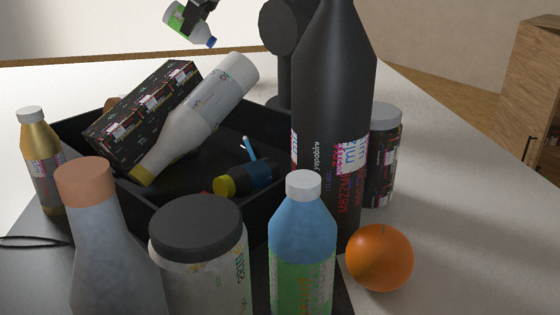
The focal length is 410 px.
### Give me the range from the camera to pixel (255,157).
68.1 cm

### Is the box at (142,116) nearer to the camera than pixel (312,73), or the other way round?
pixel (312,73)

### What's the range from the camera to pixel (368,101)?
41.8 cm

### Checking: how far is the bottle at (247,179) from the jar at (202,255)?
23.5 cm

### Report the depth value at the bottle at (247,179).
53.0 cm

